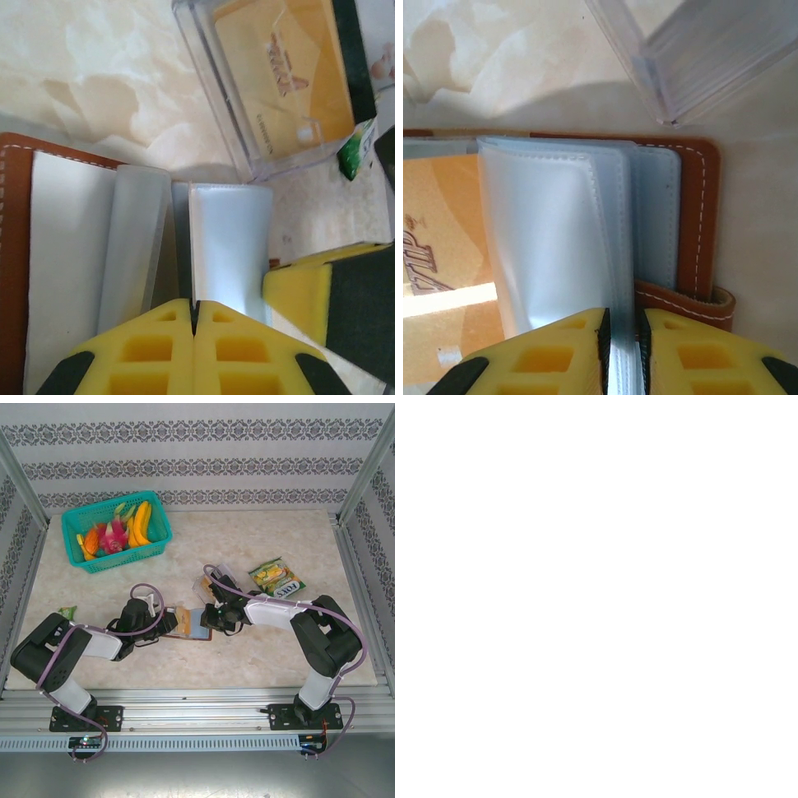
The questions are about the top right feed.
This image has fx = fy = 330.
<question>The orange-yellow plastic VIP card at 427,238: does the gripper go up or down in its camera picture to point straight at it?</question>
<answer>up</answer>
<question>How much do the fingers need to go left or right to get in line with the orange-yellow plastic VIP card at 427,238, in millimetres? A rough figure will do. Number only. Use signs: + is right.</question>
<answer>-70</answer>
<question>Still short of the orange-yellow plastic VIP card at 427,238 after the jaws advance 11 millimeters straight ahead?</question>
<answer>Yes.</answer>
